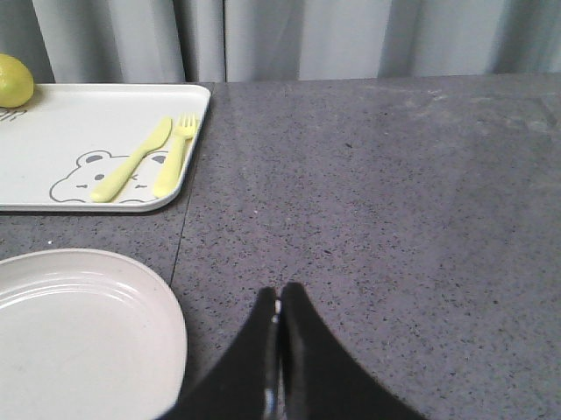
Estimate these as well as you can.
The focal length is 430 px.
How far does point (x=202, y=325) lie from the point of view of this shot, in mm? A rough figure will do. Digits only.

302

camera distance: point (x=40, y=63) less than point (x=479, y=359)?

Nope.

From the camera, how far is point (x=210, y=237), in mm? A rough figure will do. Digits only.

371

